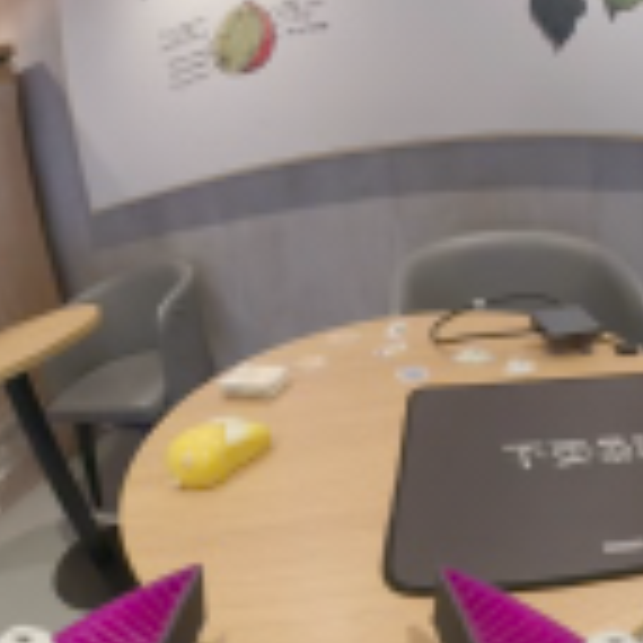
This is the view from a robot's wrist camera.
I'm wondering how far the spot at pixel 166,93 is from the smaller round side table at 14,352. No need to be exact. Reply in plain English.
About 1.1 m, straight-line.
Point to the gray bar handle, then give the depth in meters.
I can't spot any gray bar handle.
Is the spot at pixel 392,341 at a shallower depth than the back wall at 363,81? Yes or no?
yes
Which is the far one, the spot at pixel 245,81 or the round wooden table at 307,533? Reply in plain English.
the spot at pixel 245,81
